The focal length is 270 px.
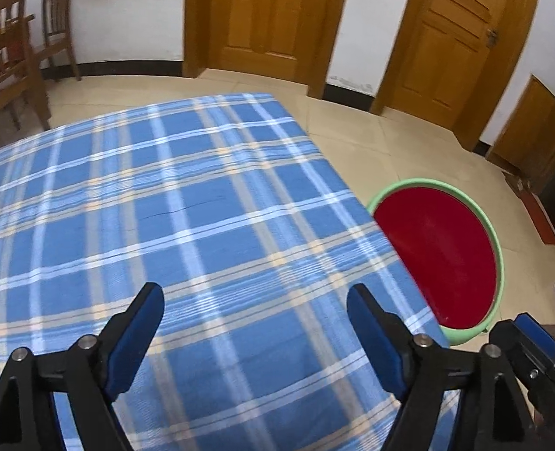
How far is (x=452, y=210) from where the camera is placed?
37.5cm

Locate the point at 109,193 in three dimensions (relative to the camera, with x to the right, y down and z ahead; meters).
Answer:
(-0.173, -0.032, 0.238)

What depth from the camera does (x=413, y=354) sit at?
6.9cm

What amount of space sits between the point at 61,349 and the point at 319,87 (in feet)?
6.019

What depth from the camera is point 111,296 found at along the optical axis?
0.586 ft

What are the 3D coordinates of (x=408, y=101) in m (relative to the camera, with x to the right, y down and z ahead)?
(1.040, -0.948, 1.762)

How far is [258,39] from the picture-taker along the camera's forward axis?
1563 millimetres

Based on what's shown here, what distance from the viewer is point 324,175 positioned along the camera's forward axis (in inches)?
11.93

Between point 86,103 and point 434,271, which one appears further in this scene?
point 86,103

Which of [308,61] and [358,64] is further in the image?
[308,61]

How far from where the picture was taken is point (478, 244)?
34.7 centimetres

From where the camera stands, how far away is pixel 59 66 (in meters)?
1.432

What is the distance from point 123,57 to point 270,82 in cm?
116.0

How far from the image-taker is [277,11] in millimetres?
1382

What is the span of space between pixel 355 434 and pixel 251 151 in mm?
302

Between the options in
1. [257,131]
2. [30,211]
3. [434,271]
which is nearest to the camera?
[30,211]

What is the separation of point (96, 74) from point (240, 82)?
1.245 m

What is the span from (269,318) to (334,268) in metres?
0.073

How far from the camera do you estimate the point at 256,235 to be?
23.7cm

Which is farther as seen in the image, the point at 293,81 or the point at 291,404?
the point at 293,81

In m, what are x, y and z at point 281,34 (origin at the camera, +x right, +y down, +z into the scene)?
(0.054, -1.307, 1.517)

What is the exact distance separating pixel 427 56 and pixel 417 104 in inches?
16.20

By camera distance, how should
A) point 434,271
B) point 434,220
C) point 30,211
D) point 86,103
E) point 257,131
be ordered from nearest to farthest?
point 30,211 < point 257,131 < point 434,220 < point 434,271 < point 86,103
